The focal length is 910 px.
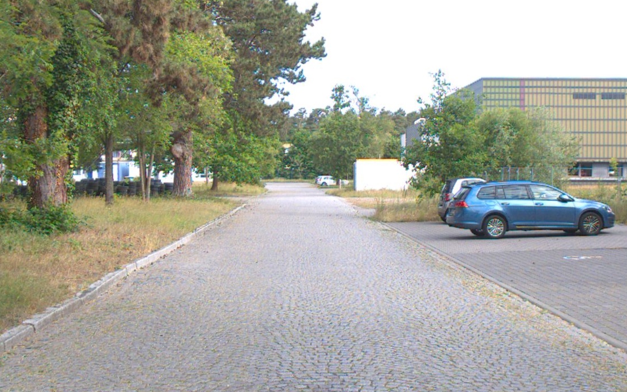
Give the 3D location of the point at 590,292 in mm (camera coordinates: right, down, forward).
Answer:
(3998, 1330, 13329)

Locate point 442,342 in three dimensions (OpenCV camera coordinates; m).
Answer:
(1.23, 1.33, 8.82)

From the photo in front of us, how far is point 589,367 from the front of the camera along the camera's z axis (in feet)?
26.1

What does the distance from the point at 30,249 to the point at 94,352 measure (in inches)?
286

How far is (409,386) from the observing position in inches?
271

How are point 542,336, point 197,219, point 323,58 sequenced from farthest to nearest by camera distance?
1. point 323,58
2. point 197,219
3. point 542,336

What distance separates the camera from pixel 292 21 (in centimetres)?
4486

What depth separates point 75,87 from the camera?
1889 cm

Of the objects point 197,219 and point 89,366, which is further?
point 197,219

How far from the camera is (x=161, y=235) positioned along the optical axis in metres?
22.0

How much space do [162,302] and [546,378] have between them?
18.9 feet

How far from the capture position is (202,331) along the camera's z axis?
939 cm

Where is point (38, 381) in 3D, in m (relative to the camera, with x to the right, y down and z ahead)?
(-2.18, 1.40, 7.22)

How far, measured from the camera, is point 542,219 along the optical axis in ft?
81.5

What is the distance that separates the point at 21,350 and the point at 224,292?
4034 millimetres

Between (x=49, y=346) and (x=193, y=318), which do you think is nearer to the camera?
(x=49, y=346)

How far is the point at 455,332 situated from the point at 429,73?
1105 inches

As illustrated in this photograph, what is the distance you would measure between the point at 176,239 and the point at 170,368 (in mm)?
14753

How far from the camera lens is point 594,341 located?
9.22 m

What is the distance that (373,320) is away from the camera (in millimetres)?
10061

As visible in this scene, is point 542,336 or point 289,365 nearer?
point 289,365

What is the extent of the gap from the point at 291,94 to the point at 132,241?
30.2m

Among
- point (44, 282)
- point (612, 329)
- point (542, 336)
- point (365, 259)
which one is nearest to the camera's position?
point (542, 336)
